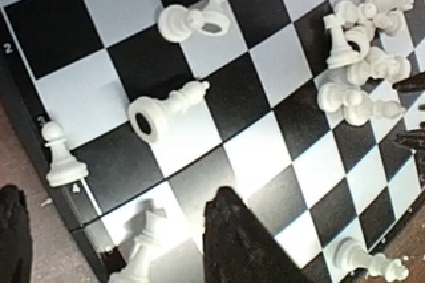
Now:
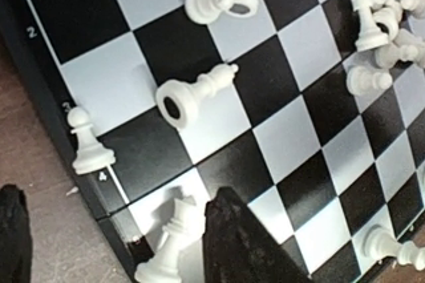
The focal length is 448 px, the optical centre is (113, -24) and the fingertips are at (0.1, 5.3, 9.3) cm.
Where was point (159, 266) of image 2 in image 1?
[131, 276]
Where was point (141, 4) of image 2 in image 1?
[115, 22]
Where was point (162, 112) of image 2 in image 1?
[134, 127]
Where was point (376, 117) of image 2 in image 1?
[347, 133]
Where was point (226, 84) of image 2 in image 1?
[197, 100]
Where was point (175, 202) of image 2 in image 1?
[147, 214]
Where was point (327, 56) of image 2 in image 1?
[298, 73]
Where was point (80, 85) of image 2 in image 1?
[54, 100]
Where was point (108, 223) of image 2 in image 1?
[81, 234]
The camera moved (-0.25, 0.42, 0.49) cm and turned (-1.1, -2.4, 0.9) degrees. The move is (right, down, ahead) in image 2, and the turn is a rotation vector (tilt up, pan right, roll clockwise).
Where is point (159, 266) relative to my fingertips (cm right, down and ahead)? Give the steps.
Match in image 1: (131, 276)
Lens distortion: too large to triangulate
Estimated depth ≈ 15.2 cm
Right of the camera ≈ 1.9 cm
Down from the camera ≈ 11.5 cm
From the fingertips = (right, down, depth) − fingertips = (1.9, 11.5, 15.2) − (0.1, 5.3, 9.3) = (1.8, 6.2, 5.9) cm
Would the fingertips close on that exact spot? no
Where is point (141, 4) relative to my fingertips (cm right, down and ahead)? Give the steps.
Match in image 1: (115, 22)
Lens distortion: small
Without the rotation = (115, 22) rotated by (1.1, 2.4, -0.9) degrees = (134, 13)
Disparity in y = 13 − 4 = 9 px, too small to triangulate
Estimated depth ≈ 18.0 cm
Right of the camera = (x − centre x) × depth / focal length = (141 − 113) × 18.0 / 448 = 1.1 cm
Down from the camera = (y − centre y) × depth / focal length = (4 − (-24)) × 18.0 / 448 = 1.1 cm
From the fingertips = (right, down, depth) − fingertips = (1.1, 1.1, 18.0) − (0.1, 5.3, 9.3) = (1.0, -4.2, 8.7) cm
Would the fingertips close on that exact spot? no
